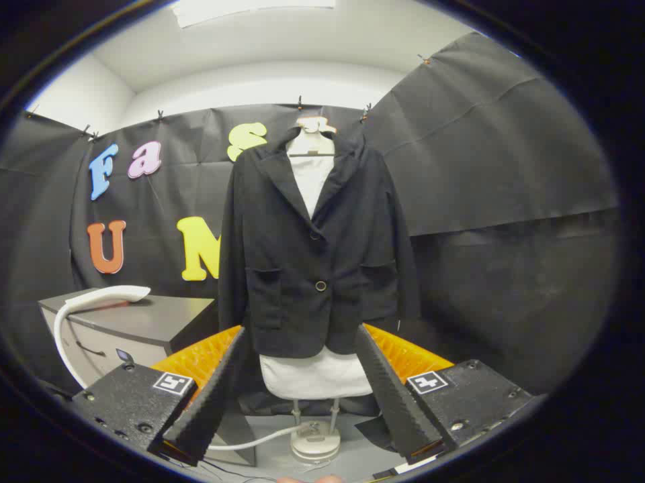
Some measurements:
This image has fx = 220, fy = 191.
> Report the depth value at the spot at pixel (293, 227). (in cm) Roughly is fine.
45 cm.
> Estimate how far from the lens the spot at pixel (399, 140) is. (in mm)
692 mm or so.
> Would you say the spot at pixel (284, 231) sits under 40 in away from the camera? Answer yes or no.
yes
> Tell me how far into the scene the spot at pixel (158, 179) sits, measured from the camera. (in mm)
Estimated at 750 mm.
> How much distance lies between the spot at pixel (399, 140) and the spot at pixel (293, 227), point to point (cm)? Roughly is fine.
Just about 59 cm.
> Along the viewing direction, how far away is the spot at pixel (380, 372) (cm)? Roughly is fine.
Maybe 9 cm.
